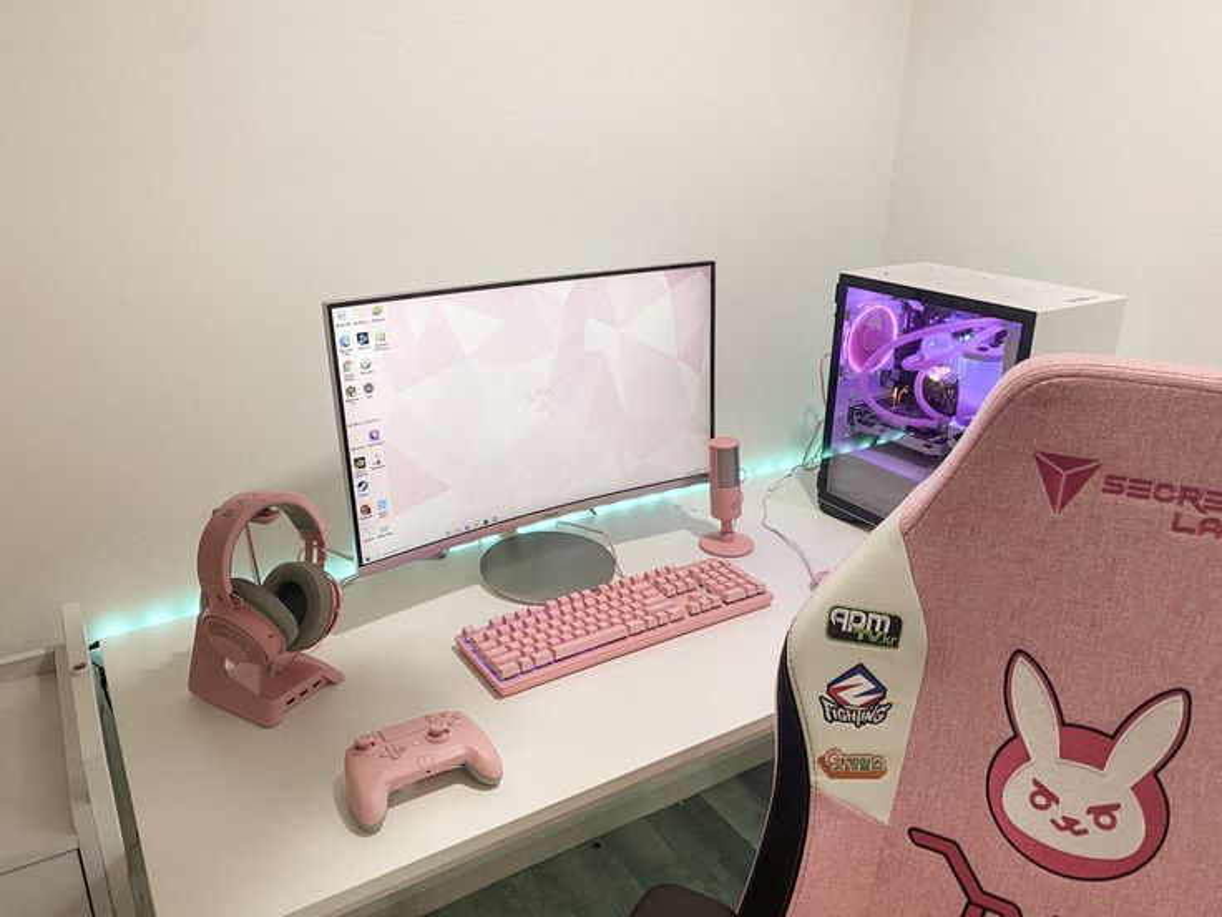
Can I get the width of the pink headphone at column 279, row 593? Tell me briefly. That'd be about 0.16 metres.
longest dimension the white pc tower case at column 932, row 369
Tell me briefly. About 0.48 metres.
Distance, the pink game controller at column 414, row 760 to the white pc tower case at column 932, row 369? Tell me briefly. Estimated: 0.99 metres.
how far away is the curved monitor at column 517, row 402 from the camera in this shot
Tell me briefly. The camera is 1.74 metres from the curved monitor at column 517, row 402.
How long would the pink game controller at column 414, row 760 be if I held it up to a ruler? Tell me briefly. It measures roughly 0.17 metres.
